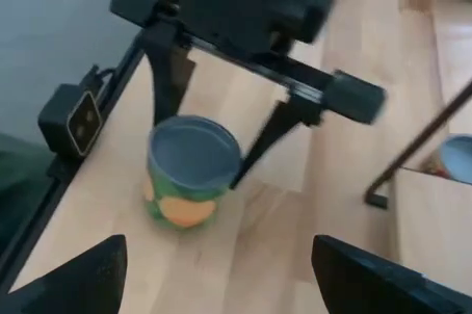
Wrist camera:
How far am I from the green can at x=193, y=155, measured at the fingertips?
a. 0.220 meters b. 0.128 meters
b. 0.128 meters
